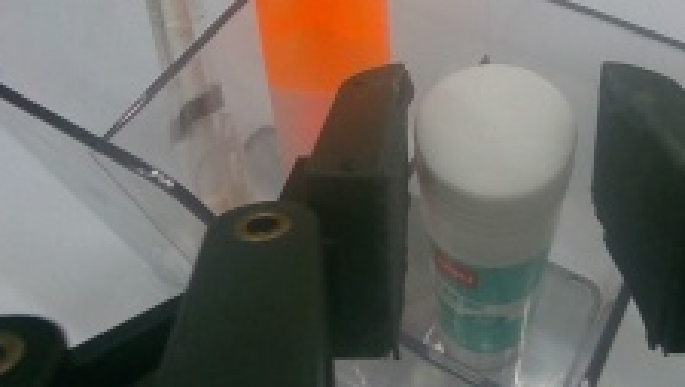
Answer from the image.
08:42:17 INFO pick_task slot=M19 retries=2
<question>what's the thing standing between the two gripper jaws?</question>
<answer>a white and teal bottle</answer>
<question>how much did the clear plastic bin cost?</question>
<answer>can't tell what it cost from a photo.</answer>
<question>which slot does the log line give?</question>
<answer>the log gives slot M19.</answer>
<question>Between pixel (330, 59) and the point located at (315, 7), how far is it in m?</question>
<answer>0.010</answer>
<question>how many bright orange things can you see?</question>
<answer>there's just one bright orange thing.</answer>
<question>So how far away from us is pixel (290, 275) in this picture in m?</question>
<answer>0.065</answer>
